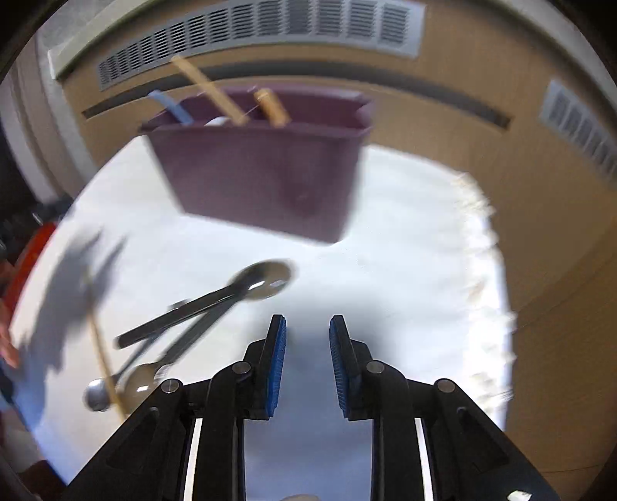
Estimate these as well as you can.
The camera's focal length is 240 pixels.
- the spot at column 420, row 79 distance to camera: 20.7 centimetres
- distance camera to the spot at column 489, row 353: 14.0 centimetres
- camera-to-spot at column 232, row 290 distance: 18.0 centimetres
- the spot at column 451, row 189 depth beyond the spot at column 383, row 323: 8.7 centimetres
- which nearer the spot at column 278, row 420 or the spot at column 370, row 295: the spot at column 278, row 420
- the spot at column 370, row 295–the spot at column 278, row 420 distance: 11.4 centimetres
